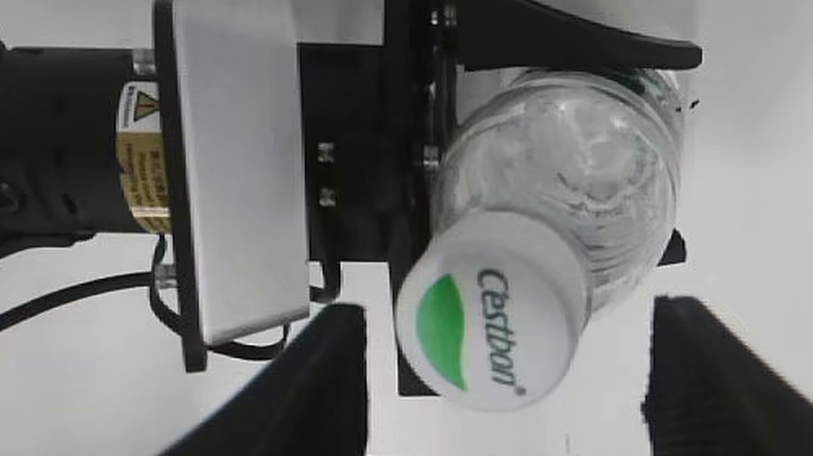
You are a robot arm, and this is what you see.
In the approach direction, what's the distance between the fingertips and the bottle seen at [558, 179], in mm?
around 67 mm

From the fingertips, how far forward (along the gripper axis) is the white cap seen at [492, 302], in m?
around 0.01 m

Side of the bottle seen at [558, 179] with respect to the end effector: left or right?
right

